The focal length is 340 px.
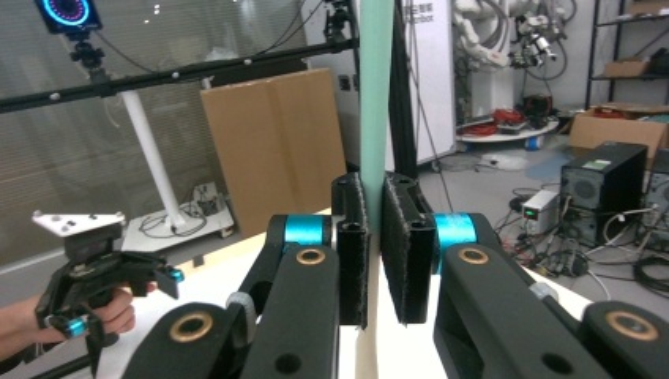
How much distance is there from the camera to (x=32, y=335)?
1.346ft

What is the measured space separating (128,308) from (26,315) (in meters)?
0.12

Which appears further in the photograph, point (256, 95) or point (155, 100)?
point (155, 100)

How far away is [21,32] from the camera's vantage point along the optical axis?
2.03 m

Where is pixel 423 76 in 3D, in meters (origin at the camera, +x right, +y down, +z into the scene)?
(0.602, -0.758, 2.312)

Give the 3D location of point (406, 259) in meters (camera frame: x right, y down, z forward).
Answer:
(0.016, 0.016, 0.077)

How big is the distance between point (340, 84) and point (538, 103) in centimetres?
170.5

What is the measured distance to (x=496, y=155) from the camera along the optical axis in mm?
2640

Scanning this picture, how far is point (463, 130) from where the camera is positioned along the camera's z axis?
2.85m

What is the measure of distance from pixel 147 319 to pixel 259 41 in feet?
8.05

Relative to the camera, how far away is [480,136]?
2729 millimetres

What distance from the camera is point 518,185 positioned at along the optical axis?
2.14 meters

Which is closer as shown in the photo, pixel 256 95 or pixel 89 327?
pixel 89 327

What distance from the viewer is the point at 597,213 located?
1381 mm

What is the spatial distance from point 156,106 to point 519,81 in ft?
9.71

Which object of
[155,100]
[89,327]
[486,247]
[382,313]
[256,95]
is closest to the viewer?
[486,247]

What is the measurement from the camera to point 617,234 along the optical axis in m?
1.43
